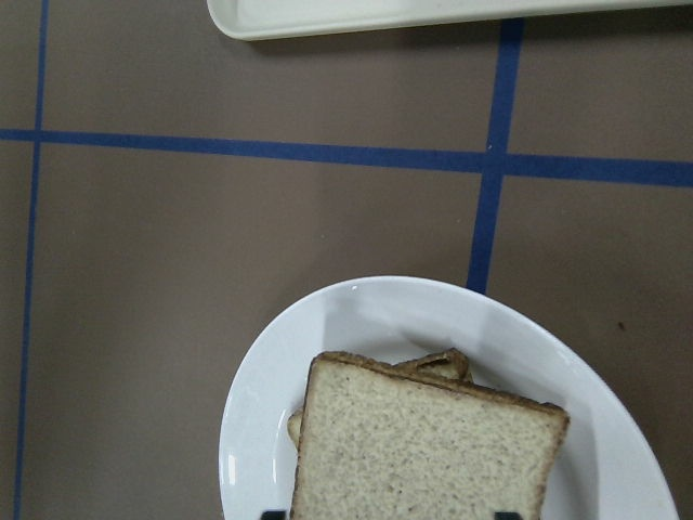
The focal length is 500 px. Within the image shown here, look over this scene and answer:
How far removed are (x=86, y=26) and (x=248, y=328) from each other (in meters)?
0.285

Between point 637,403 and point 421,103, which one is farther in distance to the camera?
point 421,103

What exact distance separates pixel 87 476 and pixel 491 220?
390 millimetres

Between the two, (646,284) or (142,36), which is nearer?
(646,284)

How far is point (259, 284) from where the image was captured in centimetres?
31.7

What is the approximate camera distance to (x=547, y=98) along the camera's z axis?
22.8 centimetres

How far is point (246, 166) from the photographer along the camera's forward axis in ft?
1.048

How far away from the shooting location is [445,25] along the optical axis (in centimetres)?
25.2

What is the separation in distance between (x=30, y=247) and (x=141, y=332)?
163 millimetres

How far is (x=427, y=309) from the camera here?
0.745 ft

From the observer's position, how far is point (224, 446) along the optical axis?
0.287 m

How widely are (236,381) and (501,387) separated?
0.472 ft

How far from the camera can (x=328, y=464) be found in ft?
0.744

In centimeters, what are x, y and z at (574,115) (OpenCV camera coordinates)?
(10.1, -6.4, 22.3)

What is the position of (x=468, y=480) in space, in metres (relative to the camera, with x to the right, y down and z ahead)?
(0.050, 0.092, 0.207)

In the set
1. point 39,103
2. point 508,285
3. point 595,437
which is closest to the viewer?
point 595,437

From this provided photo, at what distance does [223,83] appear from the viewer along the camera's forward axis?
1.073ft

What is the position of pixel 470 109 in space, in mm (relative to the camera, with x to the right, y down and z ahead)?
(60, -73, 246)

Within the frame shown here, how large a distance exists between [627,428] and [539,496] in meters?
0.044

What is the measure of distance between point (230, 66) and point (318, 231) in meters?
0.127

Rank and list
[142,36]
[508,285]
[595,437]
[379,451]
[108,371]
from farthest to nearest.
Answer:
1. [108,371]
2. [142,36]
3. [508,285]
4. [379,451]
5. [595,437]

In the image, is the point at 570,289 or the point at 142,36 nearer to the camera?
the point at 570,289

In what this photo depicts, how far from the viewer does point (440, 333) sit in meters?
0.230
